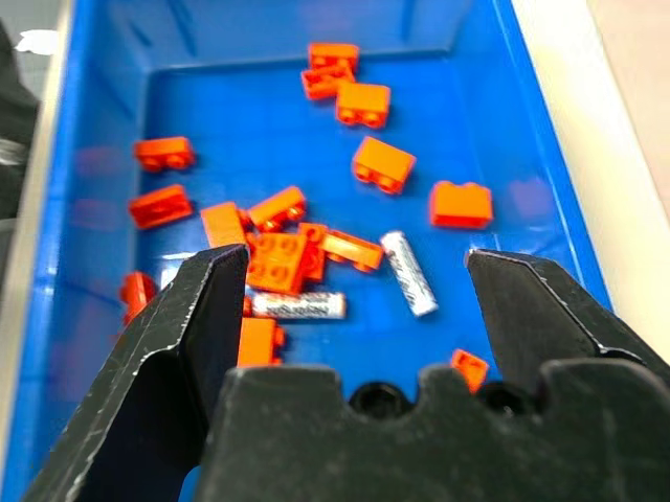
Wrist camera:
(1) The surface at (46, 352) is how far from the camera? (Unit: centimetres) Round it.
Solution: 16 centimetres
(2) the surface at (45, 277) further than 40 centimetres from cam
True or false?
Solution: false
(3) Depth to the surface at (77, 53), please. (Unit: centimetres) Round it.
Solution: 21 centimetres
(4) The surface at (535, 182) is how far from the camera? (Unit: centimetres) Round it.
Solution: 20 centimetres
